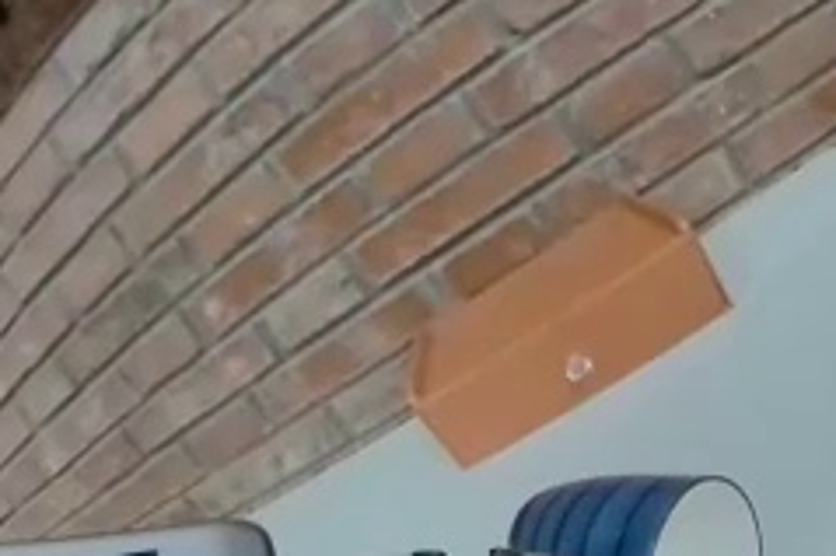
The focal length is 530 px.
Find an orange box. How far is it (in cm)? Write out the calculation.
Pixel: (627, 281)
Opposite edges: (423, 418), (699, 239)
Apparent size = √((699 − 423)² + (418 − 239)²) = 329 px
Real size ≈ 23.6 cm
Distance from the camera = focal length × real size / apparent size = 530 × 23.6 / 329 = 38.0 cm
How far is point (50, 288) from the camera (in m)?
0.517
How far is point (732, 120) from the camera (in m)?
0.448
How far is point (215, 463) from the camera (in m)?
0.582
